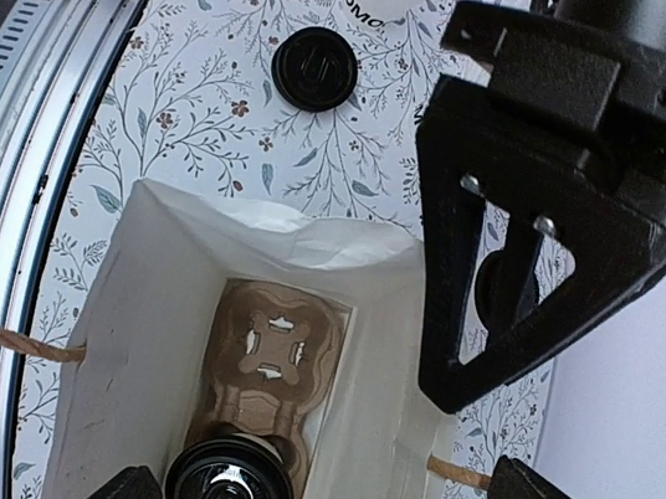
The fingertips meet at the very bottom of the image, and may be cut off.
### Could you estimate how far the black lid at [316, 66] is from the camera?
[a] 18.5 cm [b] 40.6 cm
[b] 40.6 cm

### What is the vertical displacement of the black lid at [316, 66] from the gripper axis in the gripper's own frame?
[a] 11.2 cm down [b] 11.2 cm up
[b] 11.2 cm up

